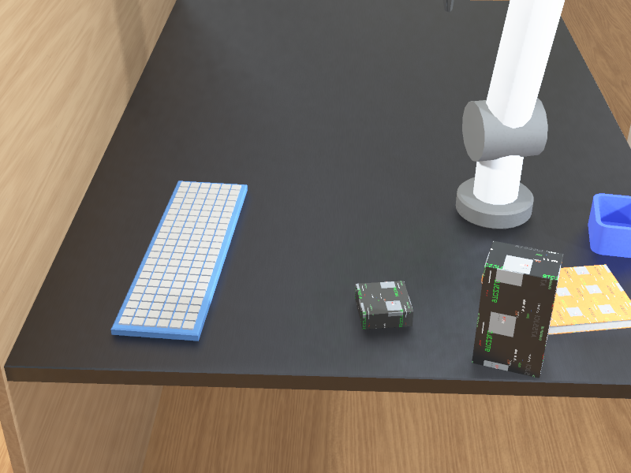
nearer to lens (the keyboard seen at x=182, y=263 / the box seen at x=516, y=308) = box
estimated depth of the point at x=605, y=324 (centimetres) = 137
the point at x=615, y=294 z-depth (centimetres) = 142
